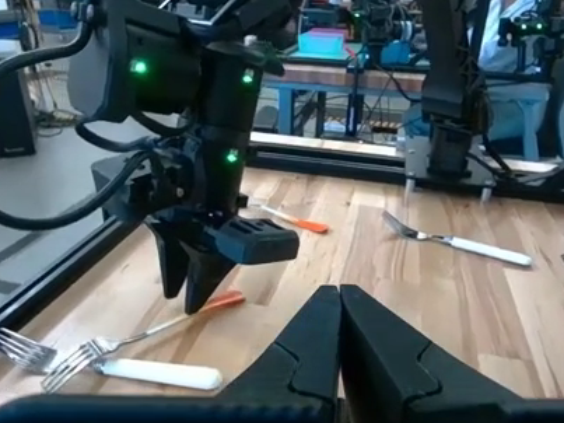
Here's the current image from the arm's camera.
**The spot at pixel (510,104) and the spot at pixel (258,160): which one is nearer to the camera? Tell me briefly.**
Looks like the spot at pixel (258,160).

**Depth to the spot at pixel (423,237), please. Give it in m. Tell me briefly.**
Looks like 0.53 m.

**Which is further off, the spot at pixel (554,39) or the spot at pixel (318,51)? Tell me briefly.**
My answer is the spot at pixel (318,51).

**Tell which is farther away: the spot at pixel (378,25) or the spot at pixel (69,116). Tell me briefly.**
Probably the spot at pixel (69,116).

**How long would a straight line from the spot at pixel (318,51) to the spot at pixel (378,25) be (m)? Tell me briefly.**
Straight line: 0.42 m.

